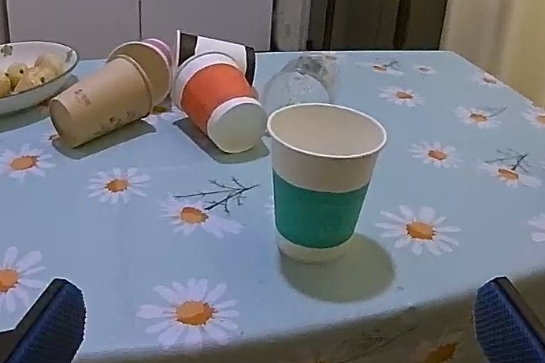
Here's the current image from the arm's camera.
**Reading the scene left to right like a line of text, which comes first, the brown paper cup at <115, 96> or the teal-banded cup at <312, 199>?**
the brown paper cup

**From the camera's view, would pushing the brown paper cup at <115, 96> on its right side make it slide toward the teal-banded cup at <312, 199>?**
no

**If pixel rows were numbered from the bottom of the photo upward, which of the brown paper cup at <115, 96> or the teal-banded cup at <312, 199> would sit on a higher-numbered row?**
the brown paper cup

